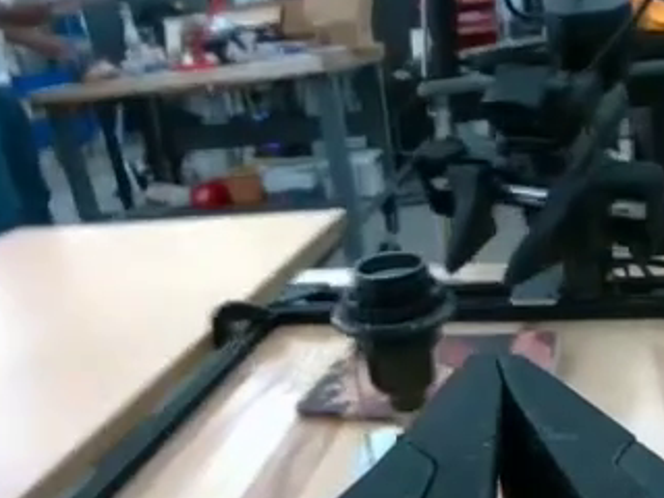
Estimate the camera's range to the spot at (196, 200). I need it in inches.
120.0 in
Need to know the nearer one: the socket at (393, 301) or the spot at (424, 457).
The spot at (424, 457)
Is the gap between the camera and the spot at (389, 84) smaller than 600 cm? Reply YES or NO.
YES
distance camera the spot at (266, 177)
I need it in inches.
115.3 in
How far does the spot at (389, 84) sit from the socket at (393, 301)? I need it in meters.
3.012 m
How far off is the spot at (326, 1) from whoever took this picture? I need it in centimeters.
265.2 cm
